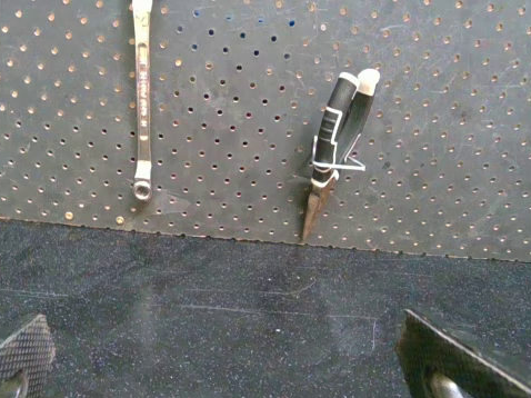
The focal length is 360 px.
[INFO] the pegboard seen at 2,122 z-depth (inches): 13
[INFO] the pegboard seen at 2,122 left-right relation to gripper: left
